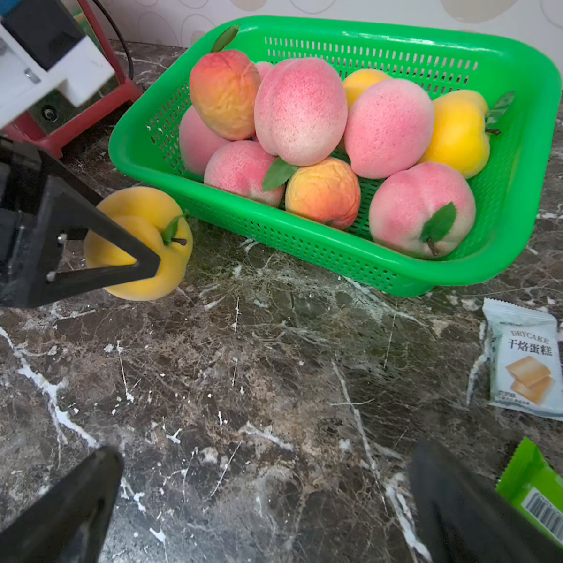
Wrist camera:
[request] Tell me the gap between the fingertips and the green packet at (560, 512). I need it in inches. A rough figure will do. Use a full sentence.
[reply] The gap between the jaw tips and the green packet at (560, 512) is about 9 in.
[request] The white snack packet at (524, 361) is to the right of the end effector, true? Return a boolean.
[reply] true
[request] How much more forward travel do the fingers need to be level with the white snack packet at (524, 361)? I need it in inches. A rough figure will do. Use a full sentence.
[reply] The approach-axis offset between the TCP and the white snack packet at (524, 361) is 5 in.
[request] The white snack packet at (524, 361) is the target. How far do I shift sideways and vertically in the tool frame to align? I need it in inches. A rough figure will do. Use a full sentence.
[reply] It's 8 in right and 3 in down in the gripper's frame.
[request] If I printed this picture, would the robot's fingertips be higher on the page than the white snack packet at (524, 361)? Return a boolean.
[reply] False.
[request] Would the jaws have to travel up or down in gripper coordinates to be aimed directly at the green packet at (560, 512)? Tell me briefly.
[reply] Go down.
